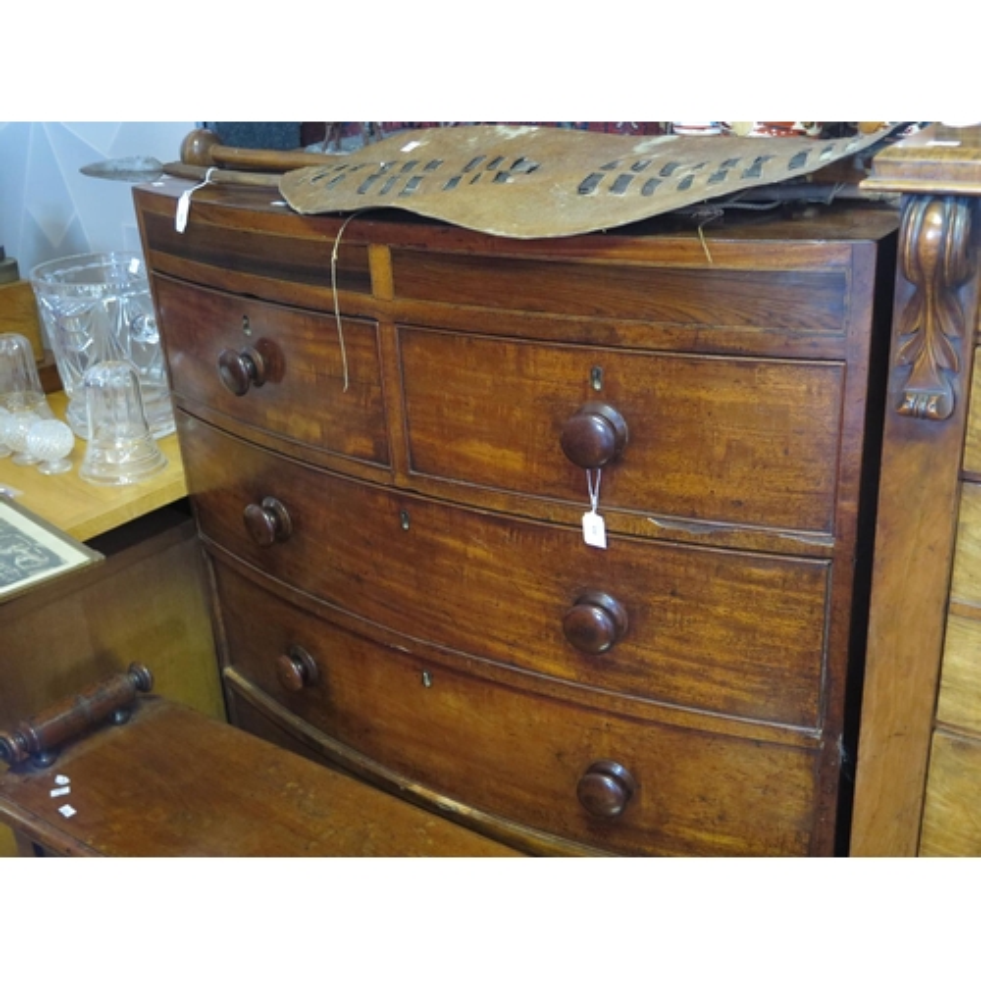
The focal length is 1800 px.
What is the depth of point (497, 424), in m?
2.425
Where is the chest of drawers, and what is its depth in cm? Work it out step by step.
Position in the image: (483, 499)
Edges: (154, 293), (848, 670)
Span in the image = sqrt((848 - 154)^2 + (670 - 293)^2) = 790 px
Real span: about 107.7 cm
Depth = focal length * real span / span in the image = 1800 * 107.7 / 790 = 245.4 cm
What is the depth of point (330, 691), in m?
2.879
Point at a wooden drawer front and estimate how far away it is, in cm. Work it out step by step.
Position in the image: (532, 585)
Edges: (191, 485), (821, 662)
Span in the image = sqrt((821 - 191)^2 + (662 - 485)^2) = 654 px
Real span: about 90.9 cm
Depth = focal length * real span / span in the image = 1800 * 90.9 / 654 = 250.2 cm
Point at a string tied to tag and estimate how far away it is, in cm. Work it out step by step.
Position in the image: (593, 513)
Edges: (593, 471), (595, 546)
Span in the image = sqrt((595 - 593)^2 + (546 - 471)^2) = 75 px
Real span: about 9.9 cm
Depth = focal length * real span / span in the image = 1800 * 9.9 / 75 = 237.6 cm
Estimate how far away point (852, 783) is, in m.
2.401
